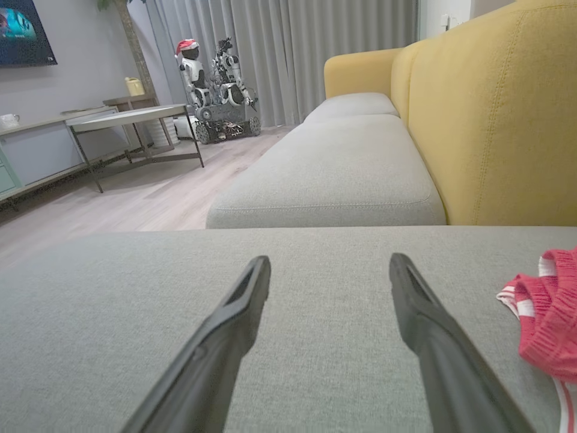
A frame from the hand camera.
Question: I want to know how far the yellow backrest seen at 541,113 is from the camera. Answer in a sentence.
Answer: From where the picture was taken, the yellow backrest seen at 541,113 is about 41.4 cm away.

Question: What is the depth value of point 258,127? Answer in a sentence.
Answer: The distance between the lens and point 258,127 is 348.3 cm.

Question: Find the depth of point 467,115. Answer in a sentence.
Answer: From the viewpoint of this photo, point 467,115 is 51.3 cm away.

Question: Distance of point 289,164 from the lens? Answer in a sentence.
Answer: Point 289,164 lies at roughly 83.2 cm from the camera.

